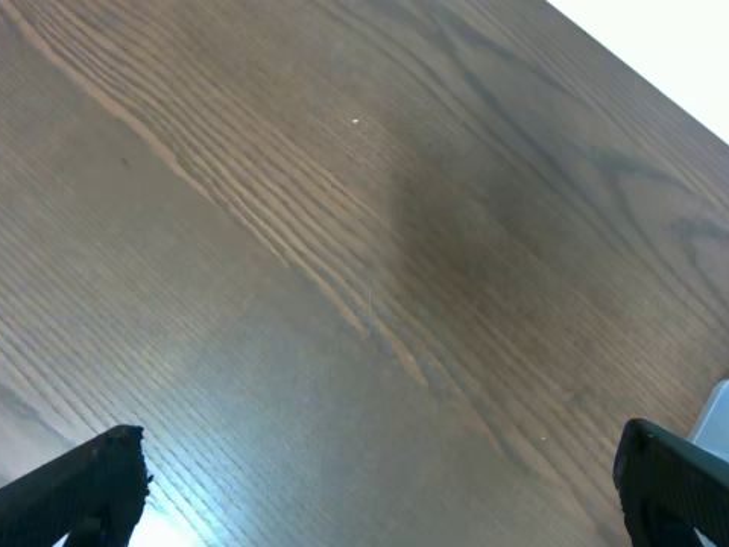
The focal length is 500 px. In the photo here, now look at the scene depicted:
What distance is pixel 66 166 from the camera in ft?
1.234

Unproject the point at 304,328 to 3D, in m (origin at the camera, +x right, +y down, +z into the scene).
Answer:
(-0.045, 0.041, 0.369)

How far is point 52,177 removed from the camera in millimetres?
373

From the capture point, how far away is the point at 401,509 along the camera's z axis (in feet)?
1.141

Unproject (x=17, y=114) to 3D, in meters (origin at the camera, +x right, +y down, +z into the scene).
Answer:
(-0.269, -0.123, 0.381)

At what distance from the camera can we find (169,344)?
0.356 m

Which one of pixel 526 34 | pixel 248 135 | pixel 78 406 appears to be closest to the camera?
pixel 78 406

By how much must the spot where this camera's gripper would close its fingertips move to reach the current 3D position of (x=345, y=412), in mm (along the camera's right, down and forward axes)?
(-14, 67, 263)

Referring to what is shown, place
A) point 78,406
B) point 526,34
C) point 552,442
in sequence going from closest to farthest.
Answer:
point 78,406
point 552,442
point 526,34

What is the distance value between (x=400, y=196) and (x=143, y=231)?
7.88 inches

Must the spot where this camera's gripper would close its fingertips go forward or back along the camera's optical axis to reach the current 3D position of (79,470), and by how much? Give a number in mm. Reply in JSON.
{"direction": "back", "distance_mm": 19}

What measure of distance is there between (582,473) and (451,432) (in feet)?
0.347

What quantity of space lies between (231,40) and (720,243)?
45.9 centimetres

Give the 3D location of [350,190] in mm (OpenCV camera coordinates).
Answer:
(-12, -67, 399)

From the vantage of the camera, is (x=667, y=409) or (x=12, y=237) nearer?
(x=12, y=237)

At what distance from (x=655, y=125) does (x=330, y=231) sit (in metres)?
0.316

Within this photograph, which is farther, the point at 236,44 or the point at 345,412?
the point at 236,44

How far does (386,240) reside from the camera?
0.392 metres

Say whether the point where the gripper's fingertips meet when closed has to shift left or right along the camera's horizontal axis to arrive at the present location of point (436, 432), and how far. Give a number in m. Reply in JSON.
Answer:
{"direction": "right", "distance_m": 0.053}

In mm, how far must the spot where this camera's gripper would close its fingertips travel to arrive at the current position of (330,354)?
274

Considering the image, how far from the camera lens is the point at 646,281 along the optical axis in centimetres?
41.0

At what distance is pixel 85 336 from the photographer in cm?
35.1

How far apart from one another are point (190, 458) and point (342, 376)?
0.389 feet

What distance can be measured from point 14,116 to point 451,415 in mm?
406

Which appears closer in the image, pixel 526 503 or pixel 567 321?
pixel 526 503

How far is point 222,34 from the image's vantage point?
0.419m

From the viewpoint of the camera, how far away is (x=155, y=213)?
376mm
